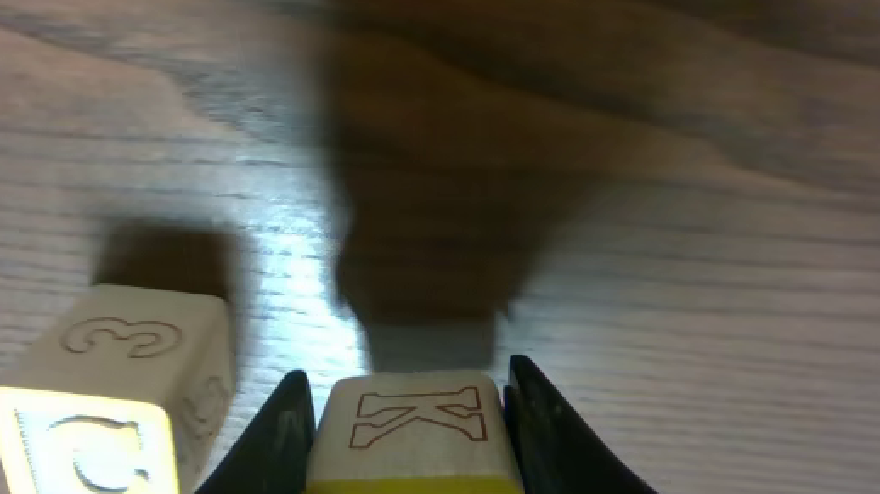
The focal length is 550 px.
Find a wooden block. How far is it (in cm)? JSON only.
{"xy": [411, 459], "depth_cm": 7.9}
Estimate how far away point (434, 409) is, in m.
0.089
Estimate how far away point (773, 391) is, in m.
0.113
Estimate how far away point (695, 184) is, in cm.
9.7
